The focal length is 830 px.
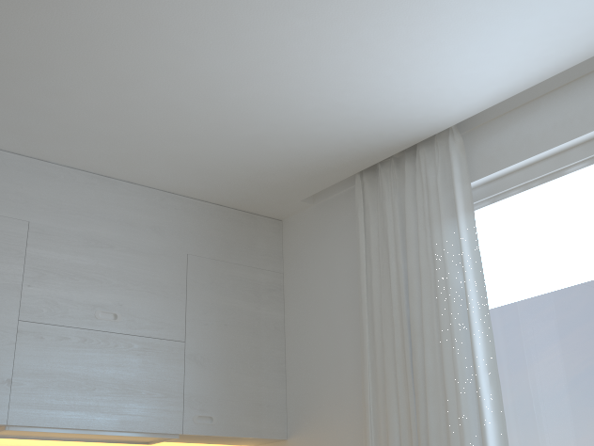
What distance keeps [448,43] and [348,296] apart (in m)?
1.50

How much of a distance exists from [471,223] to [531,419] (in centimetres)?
81

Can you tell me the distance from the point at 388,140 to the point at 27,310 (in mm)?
1705

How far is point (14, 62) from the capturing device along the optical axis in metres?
3.00

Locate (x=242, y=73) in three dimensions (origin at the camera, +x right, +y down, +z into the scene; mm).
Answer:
(-204, -563, 3119)

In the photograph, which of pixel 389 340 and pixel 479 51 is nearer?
pixel 479 51

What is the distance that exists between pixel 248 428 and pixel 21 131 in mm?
1743

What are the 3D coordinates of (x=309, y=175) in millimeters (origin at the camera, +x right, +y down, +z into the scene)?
(62, -231, 4028)

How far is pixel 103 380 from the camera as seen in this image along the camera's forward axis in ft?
12.0

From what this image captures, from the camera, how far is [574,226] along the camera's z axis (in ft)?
10.6

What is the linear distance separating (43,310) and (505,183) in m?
2.02

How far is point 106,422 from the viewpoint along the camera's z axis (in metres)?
3.62

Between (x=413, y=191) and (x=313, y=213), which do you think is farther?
(x=313, y=213)

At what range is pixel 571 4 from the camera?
275 centimetres

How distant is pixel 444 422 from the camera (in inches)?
131

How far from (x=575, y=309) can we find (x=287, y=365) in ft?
5.40

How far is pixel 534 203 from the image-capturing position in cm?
339

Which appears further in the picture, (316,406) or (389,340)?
(316,406)

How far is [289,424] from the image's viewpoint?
13.8ft

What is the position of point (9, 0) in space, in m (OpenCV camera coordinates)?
(-0.92, -0.71, 2.65)

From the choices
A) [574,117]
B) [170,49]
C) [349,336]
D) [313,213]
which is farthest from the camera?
[313,213]

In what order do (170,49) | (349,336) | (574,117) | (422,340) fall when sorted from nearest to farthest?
(170,49) → (574,117) → (422,340) → (349,336)

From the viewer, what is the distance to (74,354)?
3.61 meters
